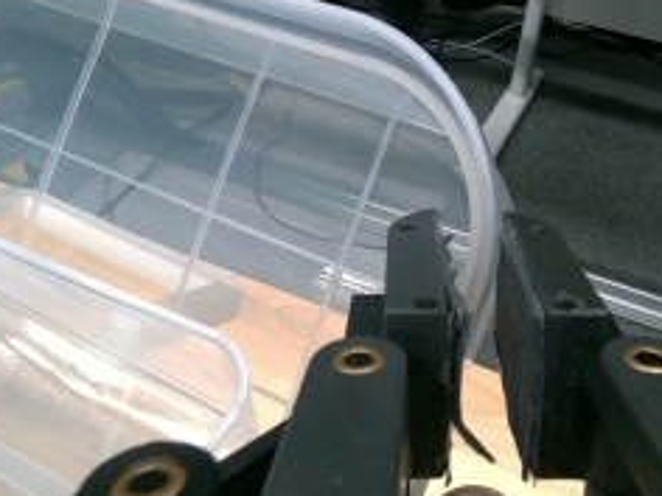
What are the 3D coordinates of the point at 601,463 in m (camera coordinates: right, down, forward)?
(0.034, 0.027, 0.073)

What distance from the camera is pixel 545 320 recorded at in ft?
0.252

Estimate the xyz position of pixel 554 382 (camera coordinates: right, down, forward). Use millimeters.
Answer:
(30, 18, 79)

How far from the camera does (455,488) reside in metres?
0.278

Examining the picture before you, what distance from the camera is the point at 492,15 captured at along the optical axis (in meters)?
1.791

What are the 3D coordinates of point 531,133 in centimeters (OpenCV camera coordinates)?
(49.9, -28.6, 144.9)

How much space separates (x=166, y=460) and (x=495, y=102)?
5.243 feet

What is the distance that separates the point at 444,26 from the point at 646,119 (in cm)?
63.7

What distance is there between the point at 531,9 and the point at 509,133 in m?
0.291

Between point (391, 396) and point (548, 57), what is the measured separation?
1.806 metres

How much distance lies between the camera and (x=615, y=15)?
4.211 ft

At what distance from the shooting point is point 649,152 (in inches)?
54.46

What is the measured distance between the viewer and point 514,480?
10.98 inches

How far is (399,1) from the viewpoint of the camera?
1704mm

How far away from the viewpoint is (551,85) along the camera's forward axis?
62.13 inches

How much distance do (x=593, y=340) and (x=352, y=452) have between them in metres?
0.038

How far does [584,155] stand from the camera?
139.0 cm

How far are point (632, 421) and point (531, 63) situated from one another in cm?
154.6
